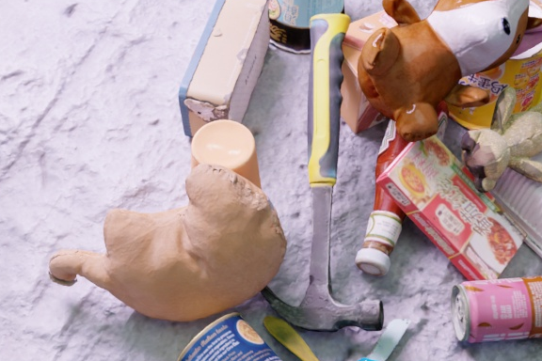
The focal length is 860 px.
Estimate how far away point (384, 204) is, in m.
0.86
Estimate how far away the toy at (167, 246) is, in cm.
78.8
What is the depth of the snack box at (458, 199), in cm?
85.8
